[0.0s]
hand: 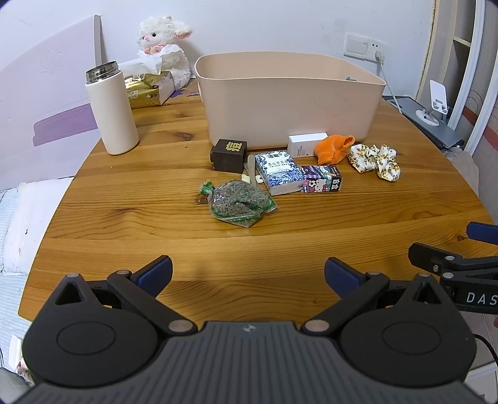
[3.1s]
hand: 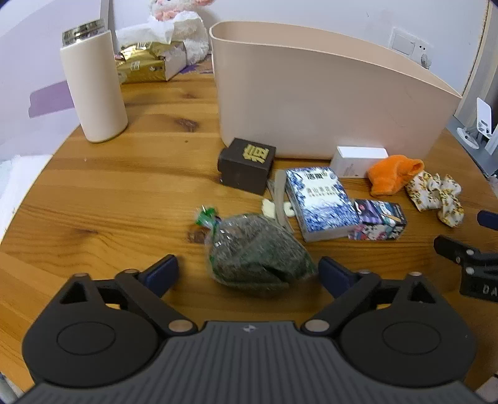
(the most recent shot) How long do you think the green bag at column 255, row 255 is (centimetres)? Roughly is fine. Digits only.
8
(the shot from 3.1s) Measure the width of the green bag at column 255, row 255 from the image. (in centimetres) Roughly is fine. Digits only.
5
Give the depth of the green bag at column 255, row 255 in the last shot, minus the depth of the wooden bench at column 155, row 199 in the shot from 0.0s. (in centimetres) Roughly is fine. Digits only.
-13
